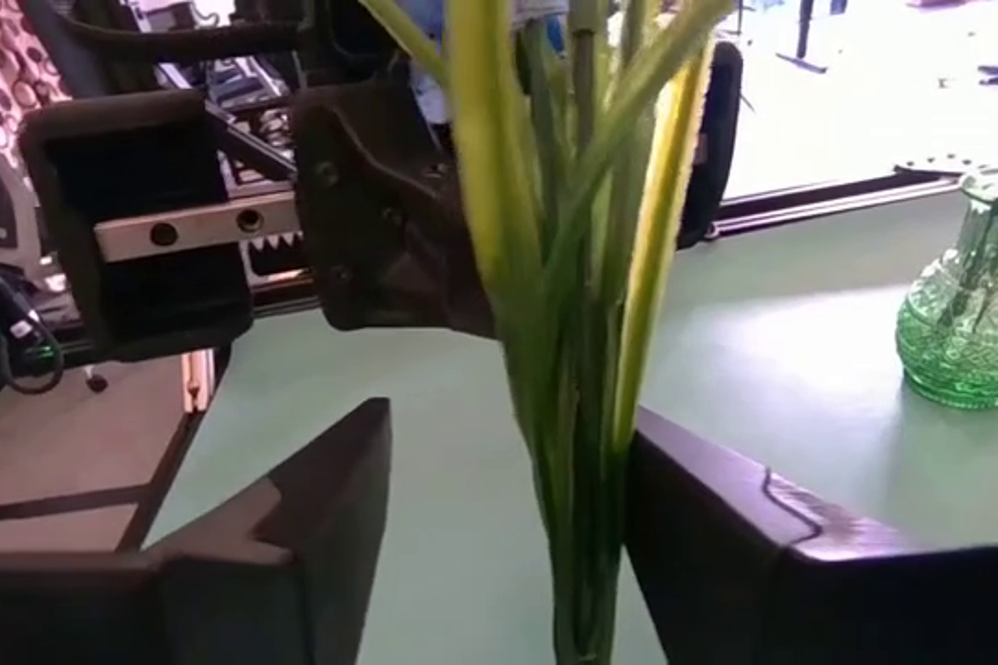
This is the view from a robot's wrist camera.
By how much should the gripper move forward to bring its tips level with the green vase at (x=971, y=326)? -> 8.4 in.
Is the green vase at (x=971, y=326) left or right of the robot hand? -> Right, judging by the image.
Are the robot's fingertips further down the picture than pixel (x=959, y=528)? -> No.
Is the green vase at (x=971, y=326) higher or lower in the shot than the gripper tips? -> The green vase at (x=971, y=326) is higher in the shot.
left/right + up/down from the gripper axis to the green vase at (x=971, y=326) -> Move the gripper 10.9 in to the right and 2.4 in down.
